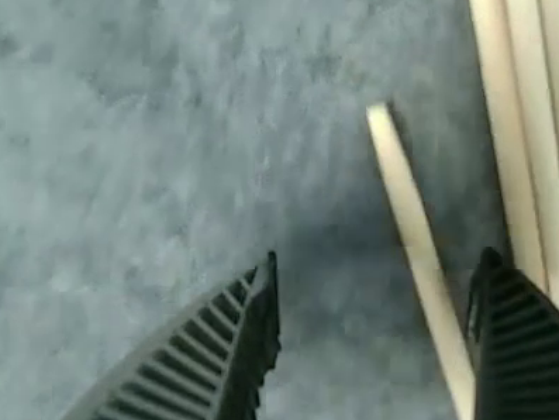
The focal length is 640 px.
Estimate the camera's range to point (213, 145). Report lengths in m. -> 0.118 m
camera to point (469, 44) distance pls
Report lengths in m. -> 0.115 m
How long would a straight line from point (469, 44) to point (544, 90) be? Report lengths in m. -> 0.016 m
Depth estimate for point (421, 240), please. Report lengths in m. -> 0.121 m
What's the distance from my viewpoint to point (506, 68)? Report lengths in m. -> 0.113 m
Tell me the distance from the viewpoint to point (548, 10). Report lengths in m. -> 0.108 m
